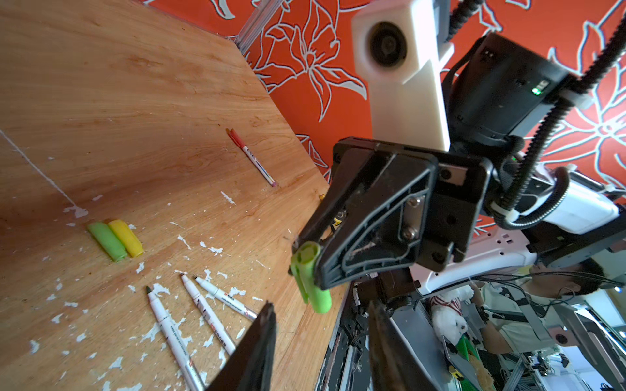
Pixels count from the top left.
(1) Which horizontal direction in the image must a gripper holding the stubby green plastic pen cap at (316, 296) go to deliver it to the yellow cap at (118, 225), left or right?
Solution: left
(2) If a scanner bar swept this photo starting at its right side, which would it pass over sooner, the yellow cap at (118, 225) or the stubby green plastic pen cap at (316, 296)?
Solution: the stubby green plastic pen cap
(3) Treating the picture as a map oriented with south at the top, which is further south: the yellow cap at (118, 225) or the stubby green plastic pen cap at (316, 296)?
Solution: the yellow cap
